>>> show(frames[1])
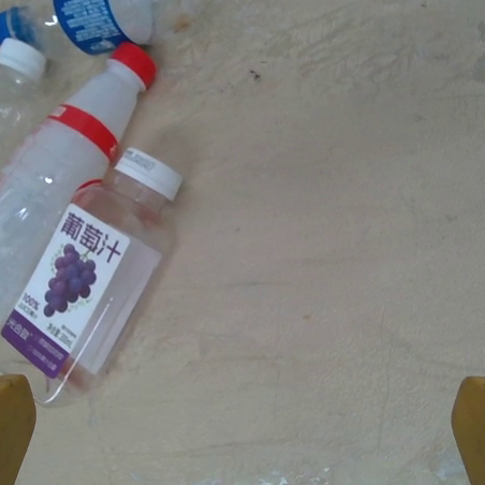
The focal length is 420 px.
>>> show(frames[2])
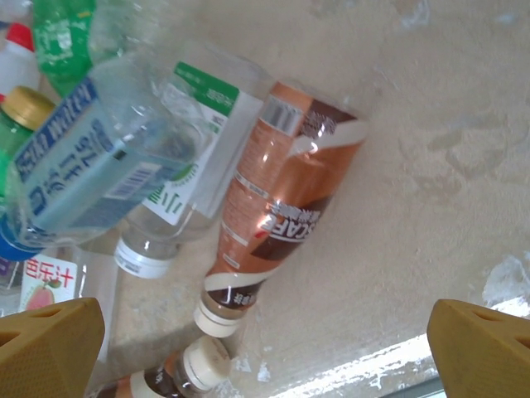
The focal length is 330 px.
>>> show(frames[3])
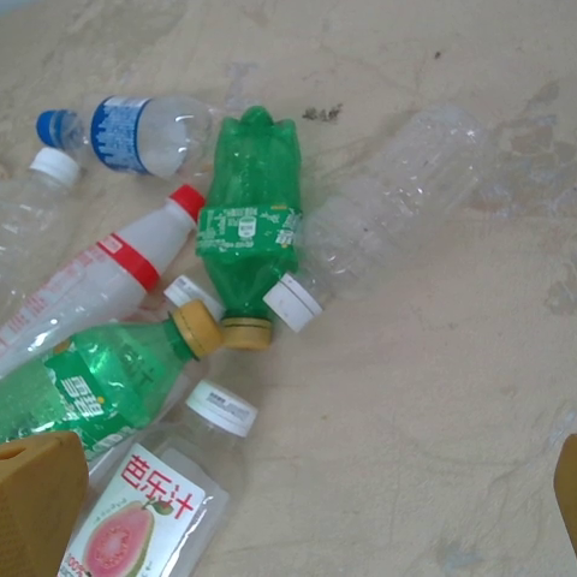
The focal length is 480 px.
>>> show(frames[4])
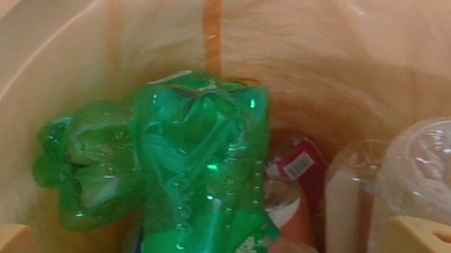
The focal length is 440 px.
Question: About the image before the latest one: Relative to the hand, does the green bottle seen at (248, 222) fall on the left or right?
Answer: The green bottle seen at (248, 222)? left.

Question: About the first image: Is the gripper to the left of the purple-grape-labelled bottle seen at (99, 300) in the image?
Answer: No.

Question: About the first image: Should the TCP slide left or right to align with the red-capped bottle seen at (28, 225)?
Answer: It's left for the red-capped bottle seen at (28, 225).

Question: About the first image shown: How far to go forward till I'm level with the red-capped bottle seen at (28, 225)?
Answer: 0.162 metres or so.

